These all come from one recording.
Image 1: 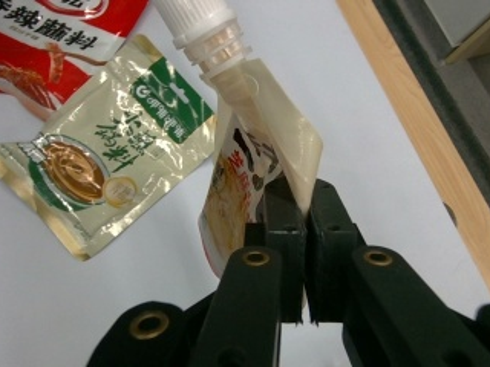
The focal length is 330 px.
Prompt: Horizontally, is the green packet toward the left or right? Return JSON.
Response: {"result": "left"}

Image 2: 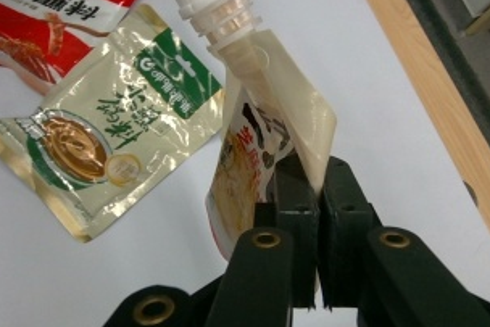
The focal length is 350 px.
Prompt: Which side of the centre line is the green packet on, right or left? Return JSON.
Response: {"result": "left"}

